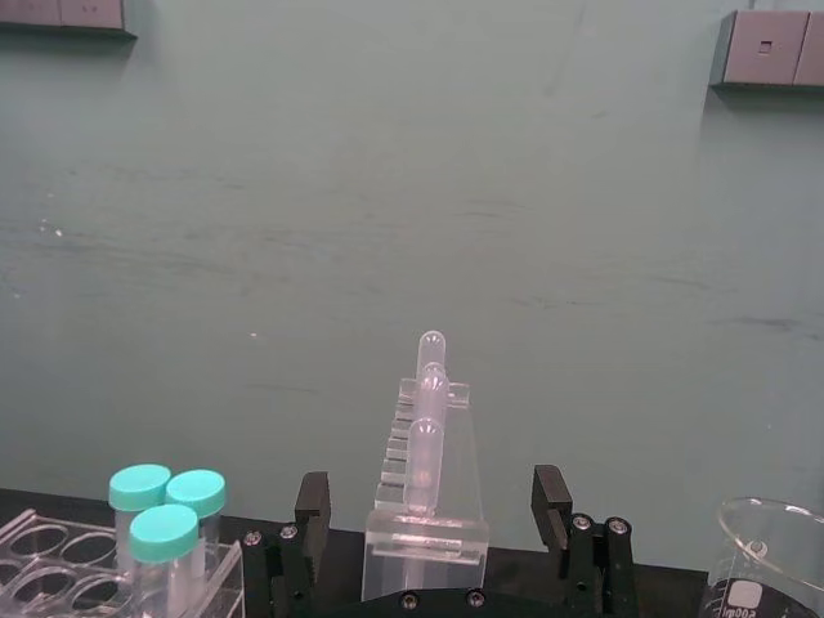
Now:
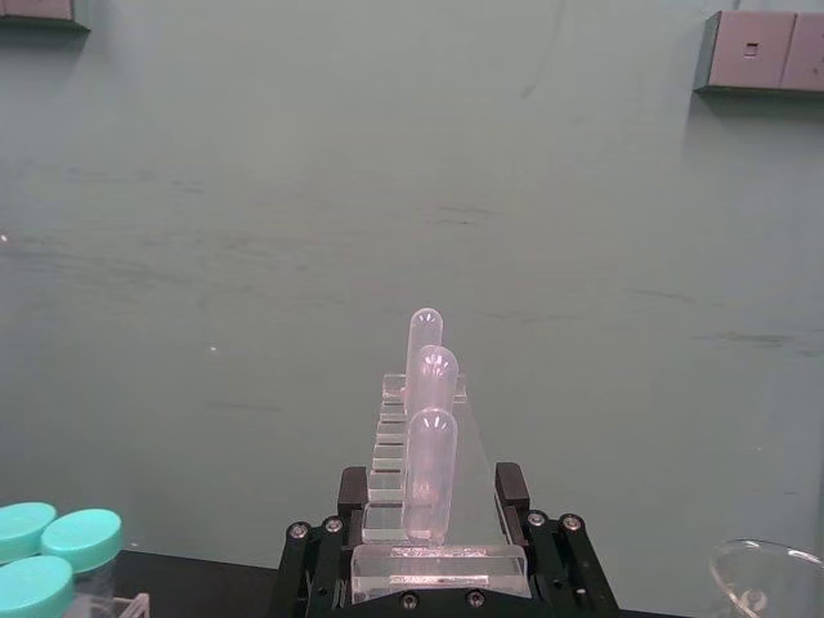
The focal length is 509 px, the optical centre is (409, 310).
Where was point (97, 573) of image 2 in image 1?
[209, 521]
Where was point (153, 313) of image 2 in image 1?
[198, 302]
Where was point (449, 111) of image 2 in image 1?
[476, 109]
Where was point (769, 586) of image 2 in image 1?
[769, 536]
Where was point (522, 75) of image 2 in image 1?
[544, 74]
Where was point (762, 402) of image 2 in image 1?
[771, 382]
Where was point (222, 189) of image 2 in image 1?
[261, 186]
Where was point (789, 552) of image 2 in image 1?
[787, 508]
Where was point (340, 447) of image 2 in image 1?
[372, 425]
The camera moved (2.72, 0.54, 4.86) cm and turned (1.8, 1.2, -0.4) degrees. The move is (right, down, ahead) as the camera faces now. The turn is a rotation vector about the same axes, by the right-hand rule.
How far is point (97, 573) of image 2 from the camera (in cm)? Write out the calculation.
Same point in image 1: (209, 521)
Lens distortion: small
With the camera's turn undone = (209, 521) rotated by (-1.8, -1.2, 0.4) degrees = (192, 540)
Parallax in x = 192 - 97 = 95 px
Pixels from centre = 192 - 409 = -217 px
Depth = (focal length * move right - pixels from centre * move ahead) / parallax = (509 * 2.72 - (-217) * 4.86) / 95 = (1384.48 - (-1054.62)) / 95 = 2439.1 / 95 = 25.7 cm
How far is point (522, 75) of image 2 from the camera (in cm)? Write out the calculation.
Same point in image 1: (544, 74)
Lens distortion: small
With the camera's turn undone = (544, 74) rotated by (-1.8, -1.2, 0.4) degrees = (532, 95)
Parallax in y = 95 - 75 = 20 px
Pixels from centre = 95 - 310 = -215 px
Depth = (focal length * move down - pixels from centre * move ahead) / parallax = (509 * 0.54 - (-215) * 4.86) / 20 = (274.86 - (-1044.9)) / 20 = 1319.76 / 20 = 66.0 cm
